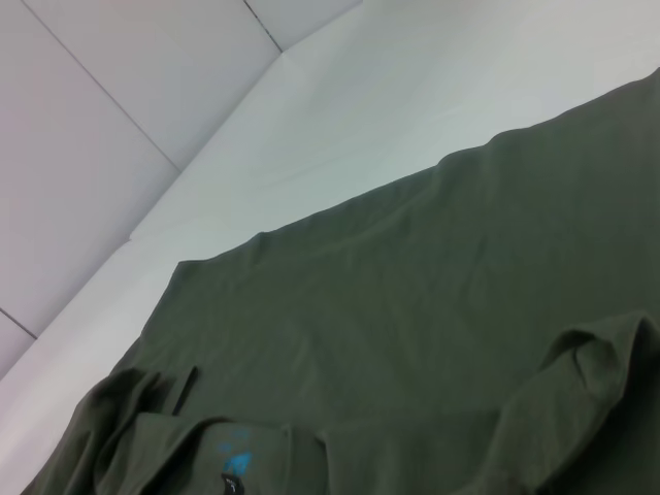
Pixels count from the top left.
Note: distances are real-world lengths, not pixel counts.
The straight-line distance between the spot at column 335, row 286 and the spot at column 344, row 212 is 11 cm.
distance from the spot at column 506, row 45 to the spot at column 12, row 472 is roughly 63 cm
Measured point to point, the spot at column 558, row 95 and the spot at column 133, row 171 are 81 cm apart.
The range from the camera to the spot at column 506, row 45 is 61 cm.
